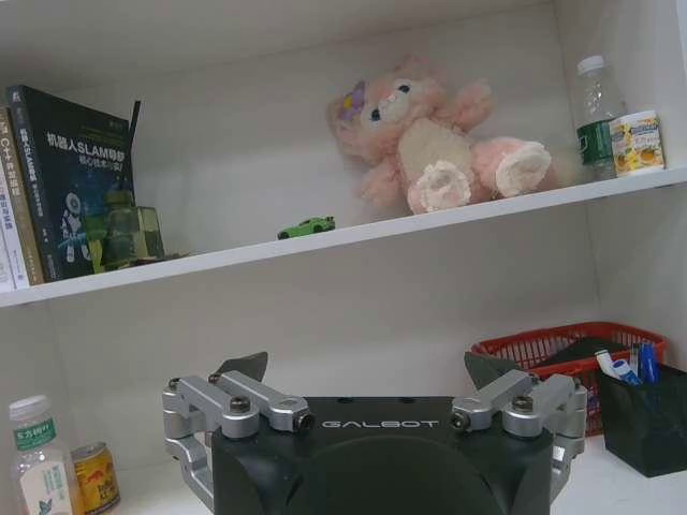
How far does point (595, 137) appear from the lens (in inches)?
23.20

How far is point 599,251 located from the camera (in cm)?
71.8

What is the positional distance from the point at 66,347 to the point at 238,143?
1.550 ft

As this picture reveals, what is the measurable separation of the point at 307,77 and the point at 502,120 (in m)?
0.344

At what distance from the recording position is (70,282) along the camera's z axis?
1.639 ft

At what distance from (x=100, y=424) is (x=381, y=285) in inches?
22.04

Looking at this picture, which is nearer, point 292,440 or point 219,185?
point 292,440

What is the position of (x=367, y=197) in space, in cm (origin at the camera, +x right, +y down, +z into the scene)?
(3.5, -10.0, 65.0)

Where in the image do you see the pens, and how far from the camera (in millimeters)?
[648,365], 529 millimeters

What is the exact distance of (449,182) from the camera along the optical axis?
0.542m

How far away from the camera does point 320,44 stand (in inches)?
28.06

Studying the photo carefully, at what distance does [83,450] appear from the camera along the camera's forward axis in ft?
2.088

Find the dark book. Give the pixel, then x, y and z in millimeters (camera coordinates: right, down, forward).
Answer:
(75,182), at (-386, -115, 601)

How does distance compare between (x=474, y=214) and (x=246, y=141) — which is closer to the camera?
(x=474, y=214)

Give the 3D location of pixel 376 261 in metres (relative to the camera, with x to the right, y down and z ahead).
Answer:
(0.054, -0.003, 0.735)

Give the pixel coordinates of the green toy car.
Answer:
(308, 225)

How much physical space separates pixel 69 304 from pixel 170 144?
13.12 inches

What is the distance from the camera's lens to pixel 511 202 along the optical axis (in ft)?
1.629

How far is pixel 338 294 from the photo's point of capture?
738 mm

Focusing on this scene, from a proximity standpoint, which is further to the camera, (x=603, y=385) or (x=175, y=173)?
(x=175, y=173)
